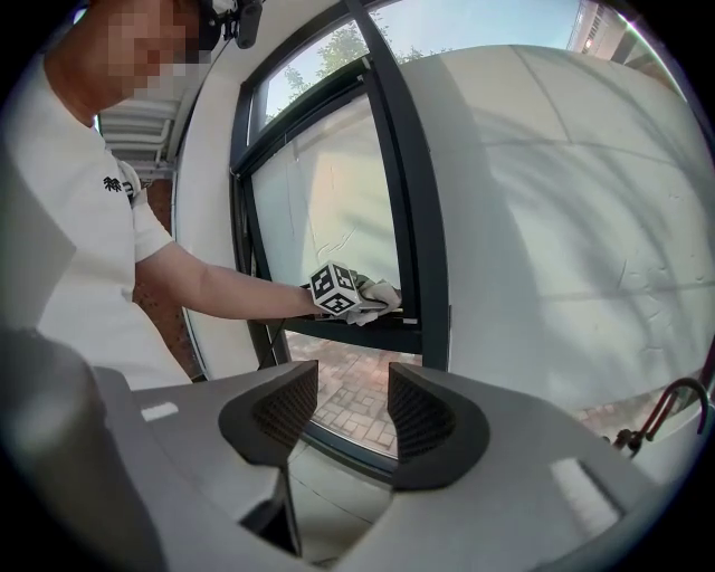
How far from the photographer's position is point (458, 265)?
0.392 meters

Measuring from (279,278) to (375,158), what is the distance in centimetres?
72.8

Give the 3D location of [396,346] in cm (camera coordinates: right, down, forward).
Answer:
(11.0, 17.5, 42.4)

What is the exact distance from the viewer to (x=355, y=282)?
0.397 metres

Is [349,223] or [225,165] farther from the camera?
[225,165]

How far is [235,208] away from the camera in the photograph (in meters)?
0.760

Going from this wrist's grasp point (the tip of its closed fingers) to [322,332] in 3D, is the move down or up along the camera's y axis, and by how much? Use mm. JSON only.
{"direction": "down", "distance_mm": 124}

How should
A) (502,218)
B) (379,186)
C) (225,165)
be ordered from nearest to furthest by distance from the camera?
(502,218) < (379,186) < (225,165)

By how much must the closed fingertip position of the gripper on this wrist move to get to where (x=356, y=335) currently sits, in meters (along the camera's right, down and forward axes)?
(0.014, 0.109, 0.379)

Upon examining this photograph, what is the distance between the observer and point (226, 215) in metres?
0.763

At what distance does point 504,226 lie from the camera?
1.036 feet

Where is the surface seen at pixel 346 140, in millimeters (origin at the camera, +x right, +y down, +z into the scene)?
(-27, -496, 495)

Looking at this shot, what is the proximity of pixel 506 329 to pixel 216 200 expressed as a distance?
132.6 cm

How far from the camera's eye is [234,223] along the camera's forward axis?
77.8 cm

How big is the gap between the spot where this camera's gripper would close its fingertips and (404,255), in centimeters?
30.9

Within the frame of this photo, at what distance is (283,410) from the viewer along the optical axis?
6.4 centimetres

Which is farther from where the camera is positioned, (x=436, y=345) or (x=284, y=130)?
(x=284, y=130)

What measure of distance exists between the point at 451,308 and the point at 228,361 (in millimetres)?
1058

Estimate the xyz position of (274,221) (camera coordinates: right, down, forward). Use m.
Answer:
(-0.406, -0.299, 0.783)

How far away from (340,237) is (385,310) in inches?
13.10

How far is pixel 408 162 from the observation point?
316mm

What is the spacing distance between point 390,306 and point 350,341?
0.180m

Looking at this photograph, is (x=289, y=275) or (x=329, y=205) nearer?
(x=329, y=205)

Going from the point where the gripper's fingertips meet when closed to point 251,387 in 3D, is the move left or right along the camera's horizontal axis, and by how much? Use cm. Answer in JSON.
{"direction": "left", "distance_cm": 3.5}

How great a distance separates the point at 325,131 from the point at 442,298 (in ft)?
2.328

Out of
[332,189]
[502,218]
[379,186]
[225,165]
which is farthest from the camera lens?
[225,165]

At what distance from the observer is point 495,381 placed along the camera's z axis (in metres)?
0.385
